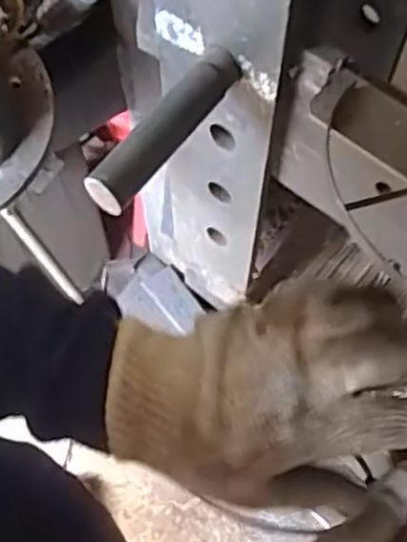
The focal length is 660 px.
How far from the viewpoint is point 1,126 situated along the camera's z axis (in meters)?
0.60

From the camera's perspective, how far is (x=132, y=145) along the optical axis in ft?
1.73

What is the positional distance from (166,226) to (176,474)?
61.9 cm

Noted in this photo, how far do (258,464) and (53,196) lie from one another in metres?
0.92

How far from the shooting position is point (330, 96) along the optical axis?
499 millimetres

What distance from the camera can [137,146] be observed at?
0.53 meters

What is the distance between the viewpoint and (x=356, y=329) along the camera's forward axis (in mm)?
305

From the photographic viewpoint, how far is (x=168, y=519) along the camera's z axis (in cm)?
125.2

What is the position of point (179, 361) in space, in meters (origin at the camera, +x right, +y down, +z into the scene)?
(-0.011, 0.045, 0.313)

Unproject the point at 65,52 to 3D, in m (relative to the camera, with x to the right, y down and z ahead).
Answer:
(-0.149, -0.230, 0.793)

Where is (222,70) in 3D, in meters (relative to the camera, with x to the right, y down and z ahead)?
(0.016, -0.147, 0.547)

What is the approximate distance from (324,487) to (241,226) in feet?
1.65

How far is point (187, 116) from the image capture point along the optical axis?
1.787 ft

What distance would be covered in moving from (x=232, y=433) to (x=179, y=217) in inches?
22.20

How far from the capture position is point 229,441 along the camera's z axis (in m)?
0.29

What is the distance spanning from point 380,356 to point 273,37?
31.3cm

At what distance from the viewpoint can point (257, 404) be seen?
0.29 m
